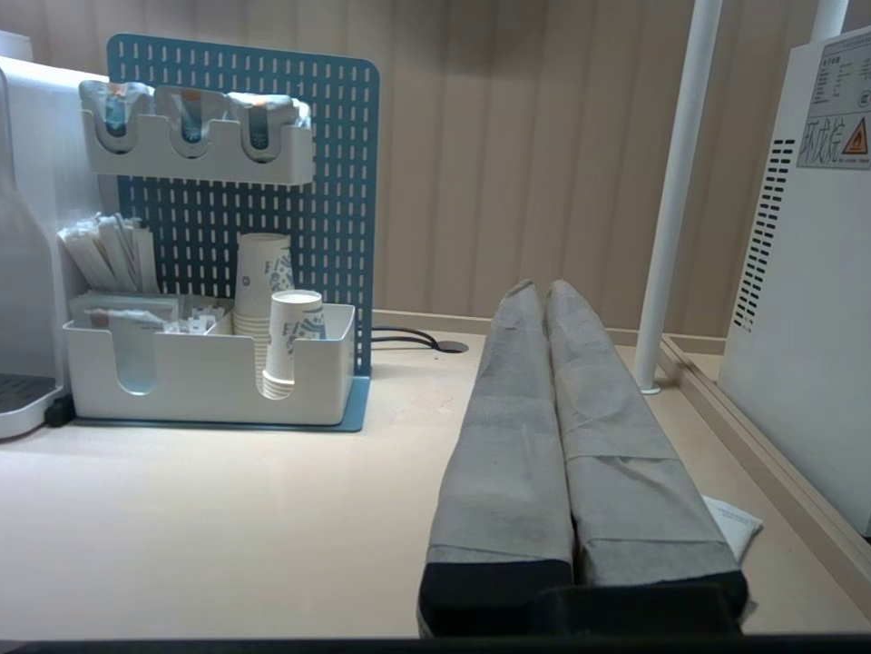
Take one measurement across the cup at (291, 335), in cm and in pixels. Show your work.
Actual size: about 5.4 cm
Edge pixels: (270, 334), (323, 338)
Apparent size = sqrt((323 - 270)^2 + (338 - 334)^2) = 53 px
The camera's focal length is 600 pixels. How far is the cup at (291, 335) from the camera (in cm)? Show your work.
Depth = focal length * actual size / apparent size = 600 * 5.4 / 53 = 61.1 cm
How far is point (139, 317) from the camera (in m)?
0.601
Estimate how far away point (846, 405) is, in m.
0.560
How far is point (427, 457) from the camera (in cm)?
61.9
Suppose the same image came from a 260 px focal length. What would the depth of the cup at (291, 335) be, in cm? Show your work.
Depth = focal length * actual size / apparent size = 260 * 5.4 / 53 = 26.5 cm
